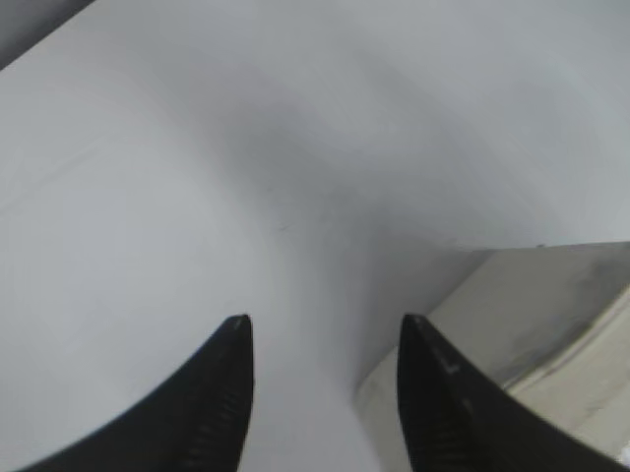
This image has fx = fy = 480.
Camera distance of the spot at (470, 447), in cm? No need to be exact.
Looks like 7 centimeters.
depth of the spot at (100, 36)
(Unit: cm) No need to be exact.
Roughly 37 centimeters from the viewpoint.
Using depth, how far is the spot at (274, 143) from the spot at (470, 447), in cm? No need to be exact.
About 31 centimeters, straight-line.
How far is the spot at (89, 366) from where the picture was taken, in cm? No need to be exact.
The spot at (89, 366) sits about 33 centimeters away.
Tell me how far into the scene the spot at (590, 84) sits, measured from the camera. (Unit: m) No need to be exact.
That's 0.40 meters.
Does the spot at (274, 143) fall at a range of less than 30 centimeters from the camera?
No.
